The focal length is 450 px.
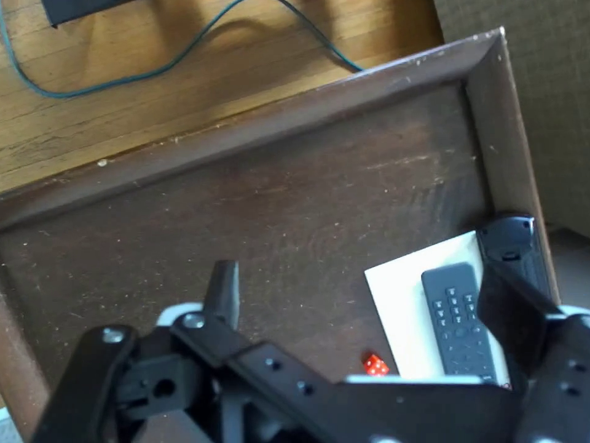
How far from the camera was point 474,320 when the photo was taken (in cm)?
41.3

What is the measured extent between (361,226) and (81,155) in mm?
841

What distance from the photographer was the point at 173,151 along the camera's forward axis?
1.211 feet

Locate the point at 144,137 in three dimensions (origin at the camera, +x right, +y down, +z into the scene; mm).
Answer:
(-353, -196, 1036)

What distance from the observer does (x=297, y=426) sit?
3.05 inches

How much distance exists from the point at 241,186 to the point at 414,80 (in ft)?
0.570

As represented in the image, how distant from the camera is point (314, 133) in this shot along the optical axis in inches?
15.79

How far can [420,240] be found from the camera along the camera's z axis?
0.430 meters

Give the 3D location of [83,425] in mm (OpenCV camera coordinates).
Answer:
(-38, 36, 78)

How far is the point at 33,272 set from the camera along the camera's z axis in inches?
15.55

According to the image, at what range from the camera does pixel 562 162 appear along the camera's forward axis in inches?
30.96

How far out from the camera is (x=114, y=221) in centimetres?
39.5

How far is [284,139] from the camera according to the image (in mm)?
399

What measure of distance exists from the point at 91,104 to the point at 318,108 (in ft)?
2.657

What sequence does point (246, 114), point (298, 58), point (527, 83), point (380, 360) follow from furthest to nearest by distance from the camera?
point (298, 58)
point (527, 83)
point (380, 360)
point (246, 114)

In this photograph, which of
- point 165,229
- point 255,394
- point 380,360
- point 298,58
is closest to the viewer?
point 255,394

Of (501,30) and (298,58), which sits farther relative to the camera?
(298,58)

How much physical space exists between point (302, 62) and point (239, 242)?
743mm

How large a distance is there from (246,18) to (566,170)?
71.3 cm

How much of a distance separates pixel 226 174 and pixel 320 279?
0.131 metres

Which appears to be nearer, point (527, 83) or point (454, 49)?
point (454, 49)

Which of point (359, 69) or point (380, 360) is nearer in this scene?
point (380, 360)

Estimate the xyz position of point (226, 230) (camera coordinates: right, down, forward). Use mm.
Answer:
(-63, 8, 407)
